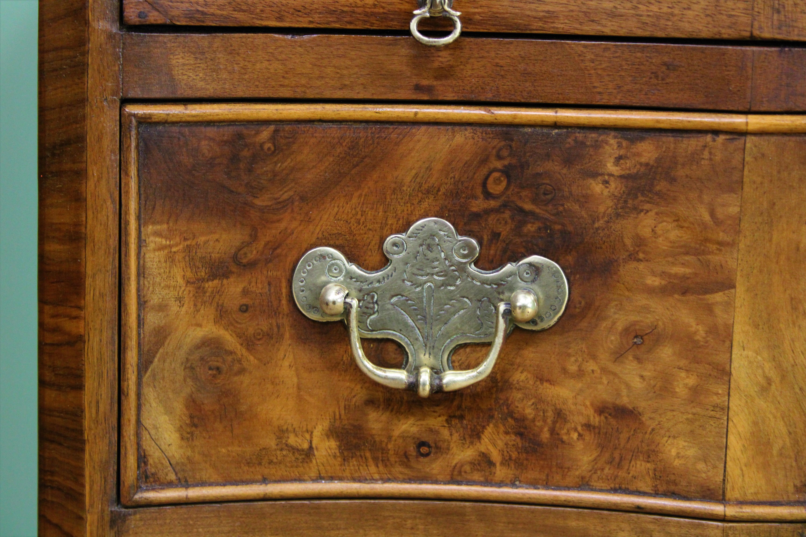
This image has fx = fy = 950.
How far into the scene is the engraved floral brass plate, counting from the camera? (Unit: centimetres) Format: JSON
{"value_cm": 37.7}
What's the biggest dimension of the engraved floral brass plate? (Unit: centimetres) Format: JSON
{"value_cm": 10.7}
